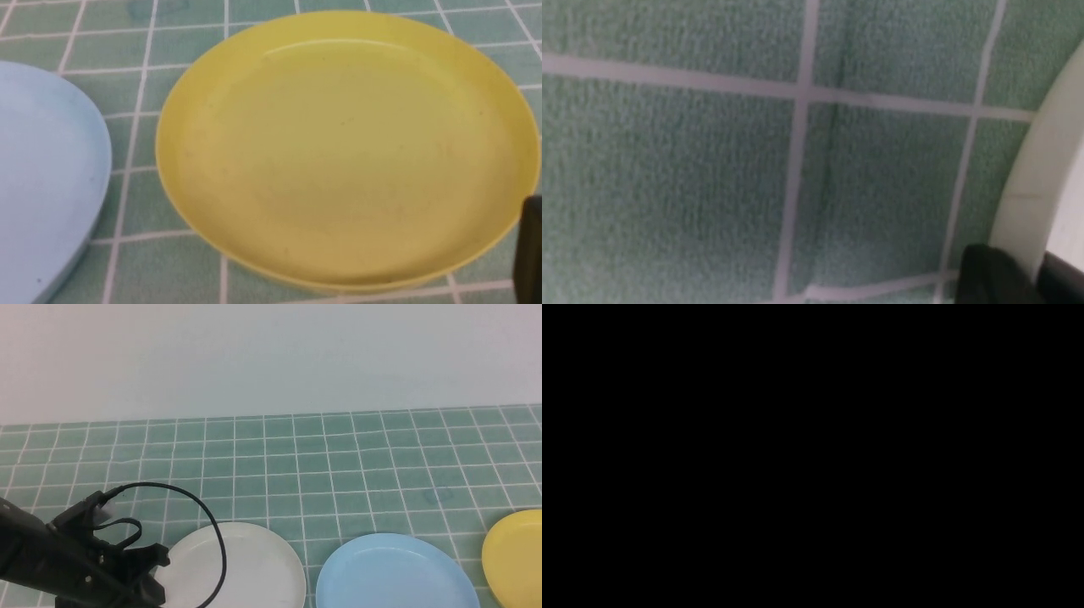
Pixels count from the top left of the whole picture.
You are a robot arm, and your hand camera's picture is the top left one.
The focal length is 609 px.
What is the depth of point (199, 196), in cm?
29.0
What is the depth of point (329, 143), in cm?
32.0
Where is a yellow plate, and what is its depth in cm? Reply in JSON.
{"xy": [344, 142], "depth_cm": 32.1}
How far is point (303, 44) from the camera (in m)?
0.377
